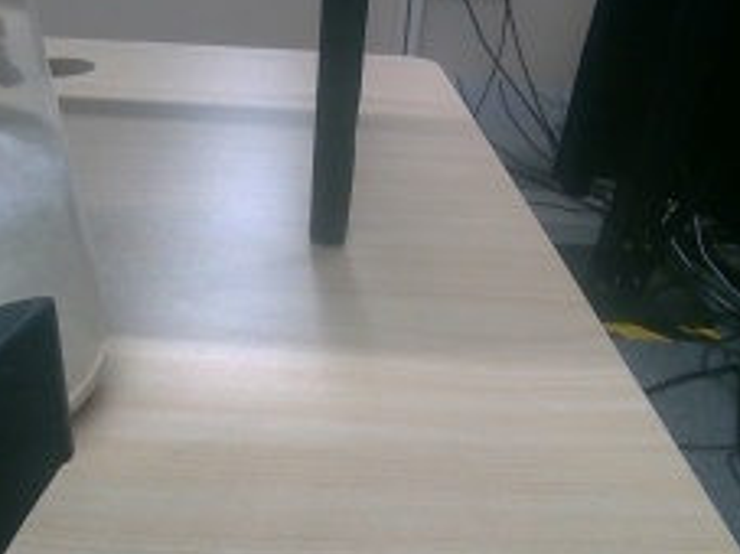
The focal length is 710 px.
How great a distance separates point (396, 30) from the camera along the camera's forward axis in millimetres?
1585

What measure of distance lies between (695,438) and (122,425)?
3.901 ft

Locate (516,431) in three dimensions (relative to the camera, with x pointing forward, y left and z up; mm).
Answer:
(179, -36, -39)

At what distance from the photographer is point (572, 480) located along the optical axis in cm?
16.6

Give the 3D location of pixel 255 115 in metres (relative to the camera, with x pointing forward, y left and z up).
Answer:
(0.386, 0.063, 0.088)

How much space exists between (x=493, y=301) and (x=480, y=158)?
135mm

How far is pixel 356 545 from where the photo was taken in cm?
14.4

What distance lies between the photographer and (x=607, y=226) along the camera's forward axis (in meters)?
1.457

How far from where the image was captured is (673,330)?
4.679 ft

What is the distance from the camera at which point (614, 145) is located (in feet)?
4.625

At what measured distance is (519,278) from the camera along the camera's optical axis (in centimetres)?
24.7

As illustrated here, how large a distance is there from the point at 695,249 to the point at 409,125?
4.097 feet

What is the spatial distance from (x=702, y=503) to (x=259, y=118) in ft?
0.960

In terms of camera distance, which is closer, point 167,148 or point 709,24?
point 167,148

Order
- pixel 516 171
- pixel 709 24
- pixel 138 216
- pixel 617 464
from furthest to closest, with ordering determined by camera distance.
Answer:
1. pixel 516 171
2. pixel 709 24
3. pixel 138 216
4. pixel 617 464

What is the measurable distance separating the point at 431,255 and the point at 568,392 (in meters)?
0.081

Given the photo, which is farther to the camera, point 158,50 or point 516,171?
point 516,171

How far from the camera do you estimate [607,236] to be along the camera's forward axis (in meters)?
1.458

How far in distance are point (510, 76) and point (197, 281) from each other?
1544mm

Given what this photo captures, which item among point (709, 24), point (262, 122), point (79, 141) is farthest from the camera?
point (709, 24)

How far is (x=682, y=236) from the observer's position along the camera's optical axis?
1462 millimetres

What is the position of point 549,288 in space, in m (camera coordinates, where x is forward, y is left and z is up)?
(0.242, -0.060, -0.004)

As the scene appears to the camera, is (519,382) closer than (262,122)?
Yes
